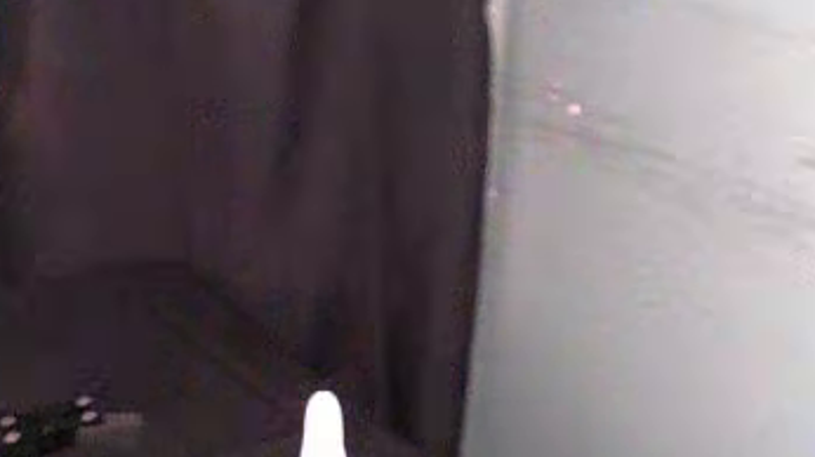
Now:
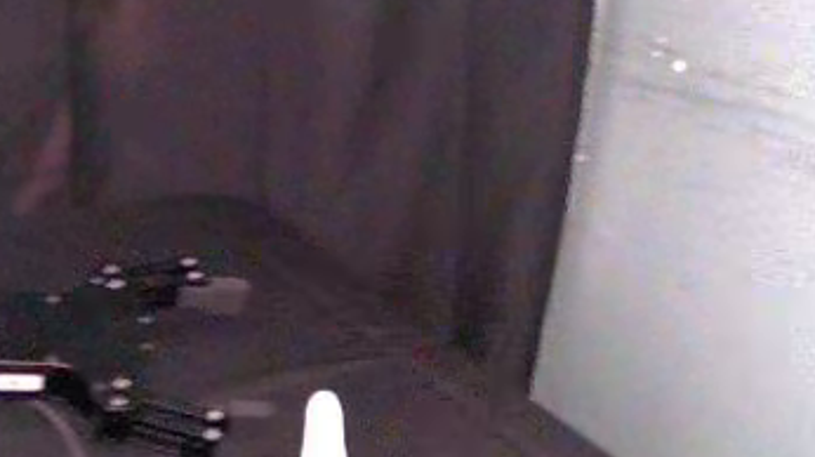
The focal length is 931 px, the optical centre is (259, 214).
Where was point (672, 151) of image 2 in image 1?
[574, 190]
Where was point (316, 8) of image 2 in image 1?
[223, 73]
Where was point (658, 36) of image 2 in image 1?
[553, 81]
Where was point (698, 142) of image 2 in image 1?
[596, 181]
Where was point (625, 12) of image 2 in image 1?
[522, 56]
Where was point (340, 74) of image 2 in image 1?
[252, 133]
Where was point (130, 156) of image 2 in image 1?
[54, 229]
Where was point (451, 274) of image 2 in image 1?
[377, 312]
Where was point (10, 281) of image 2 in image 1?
out of view
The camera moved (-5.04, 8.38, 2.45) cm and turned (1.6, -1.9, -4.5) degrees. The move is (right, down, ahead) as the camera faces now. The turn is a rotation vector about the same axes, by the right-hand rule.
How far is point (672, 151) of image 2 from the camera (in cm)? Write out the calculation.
Same point in image 1: (574, 190)
Lens distortion: small
Without the rotation = (574, 190) rotated by (-1.6, 1.9, 4.5) degrees = (609, 242)
Shift in y = 242 − 151 = 91 px
Pixels from centre = 242 − 214 = 28 px
Depth = (focal length × move down − pixels from centre × move ahead) / shift = (931 × 8.38 − 28 × 2.45) / 91 = (7801.78 − 68.6) / 91 = 7733.18 / 91 = 85.0 cm
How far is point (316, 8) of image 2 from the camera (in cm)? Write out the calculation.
Same point in image 1: (223, 73)
Lens distortion: small
Without the rotation = (223, 73) rotated by (-1.6, 1.9, 4.5) degrees = (264, 98)
Shift in y = 98 − 8 = 90 px
Pixels from centre = 98 − 214 = -116 px
Depth = (focal length × move down − pixels from centre × move ahead) / shift = (931 × 8.38 − (-116) × 2.45) / 90 = (7801.78 − (-284.2)) / 90 = 8085.98 / 90 = 89.8 cm
